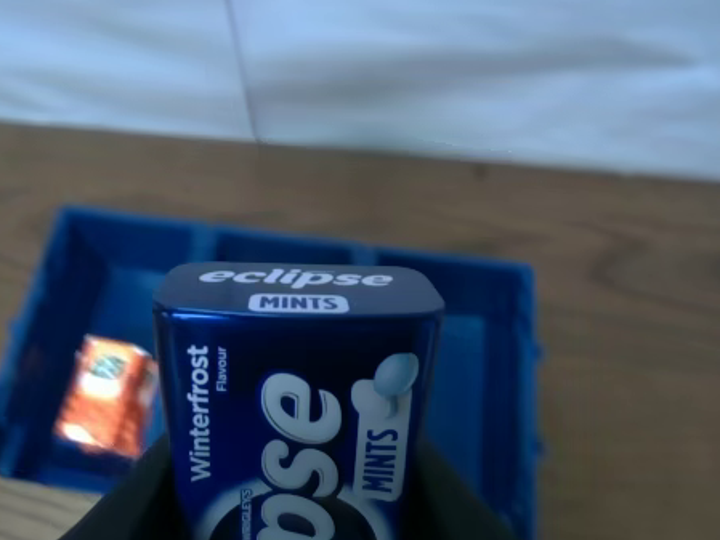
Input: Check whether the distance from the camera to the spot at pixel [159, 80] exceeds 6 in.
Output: Yes.
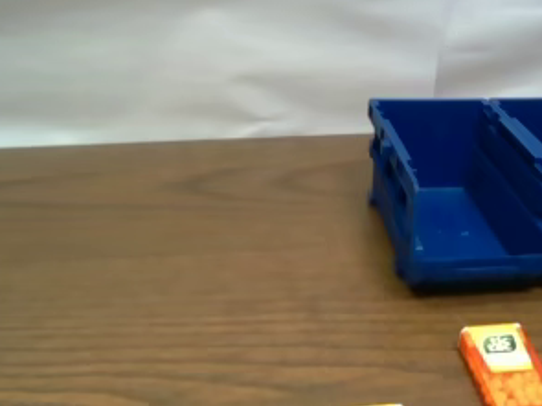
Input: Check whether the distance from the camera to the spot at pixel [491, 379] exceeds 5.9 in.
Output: Yes.
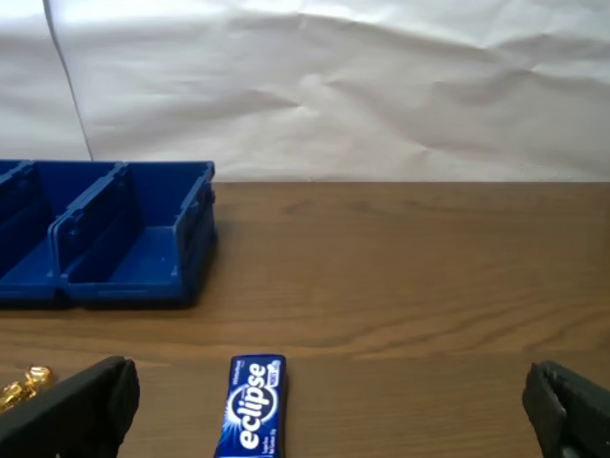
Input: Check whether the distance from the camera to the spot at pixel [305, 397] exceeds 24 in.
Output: No.
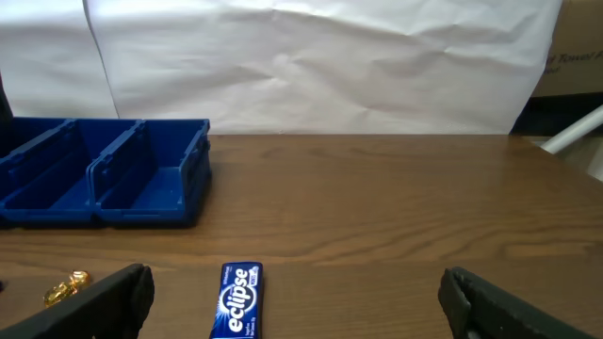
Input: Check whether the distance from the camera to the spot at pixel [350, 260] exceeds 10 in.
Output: Yes.
